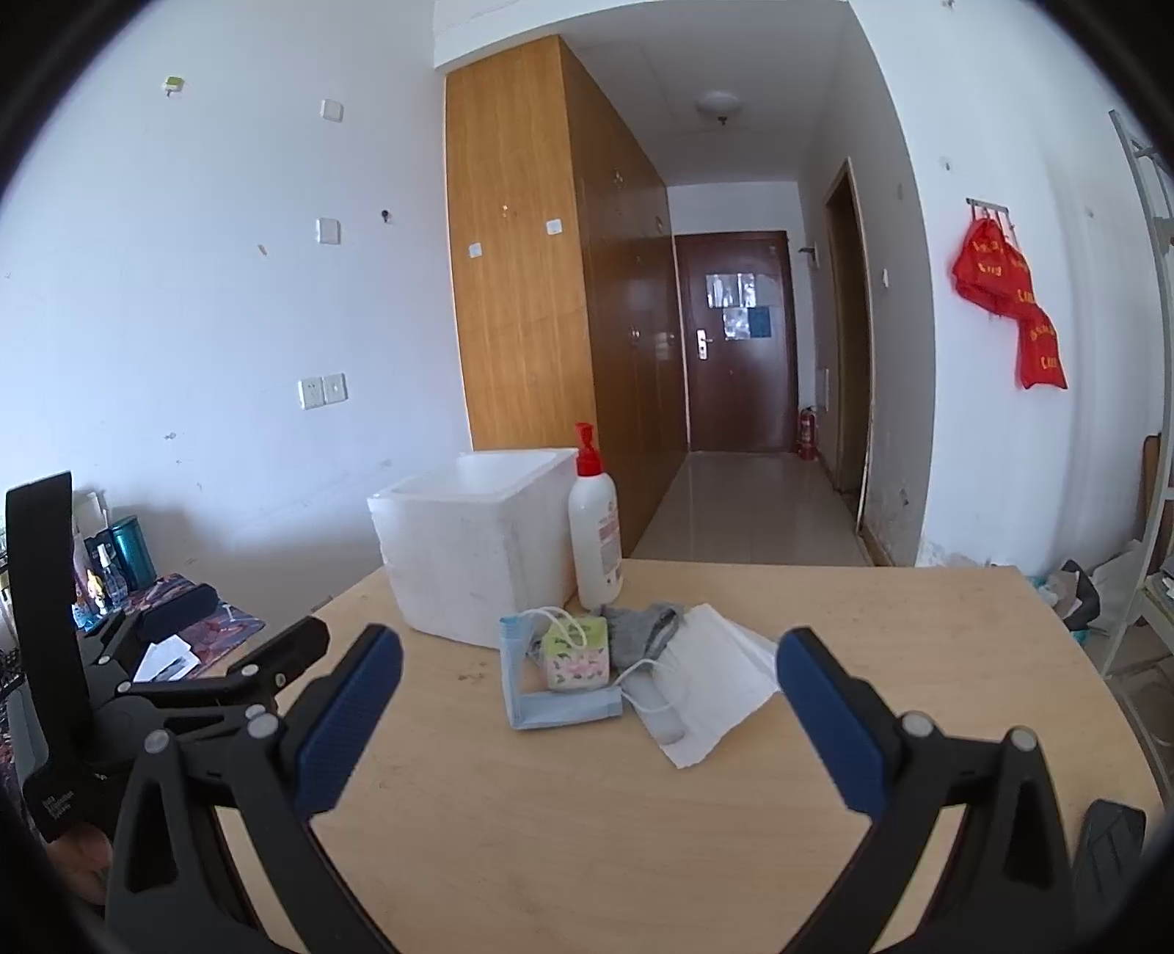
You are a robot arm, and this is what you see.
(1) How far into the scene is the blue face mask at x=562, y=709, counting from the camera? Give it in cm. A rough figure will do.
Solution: ~33 cm.
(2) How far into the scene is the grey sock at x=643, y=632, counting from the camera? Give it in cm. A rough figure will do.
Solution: ~38 cm.
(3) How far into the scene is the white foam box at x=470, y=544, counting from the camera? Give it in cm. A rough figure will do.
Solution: ~38 cm.
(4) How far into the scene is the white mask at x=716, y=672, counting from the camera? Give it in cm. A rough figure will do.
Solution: ~32 cm.
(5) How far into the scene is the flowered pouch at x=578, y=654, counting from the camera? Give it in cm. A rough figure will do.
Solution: ~38 cm.
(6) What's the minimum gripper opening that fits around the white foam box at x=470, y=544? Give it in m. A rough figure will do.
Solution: ~0.20 m.
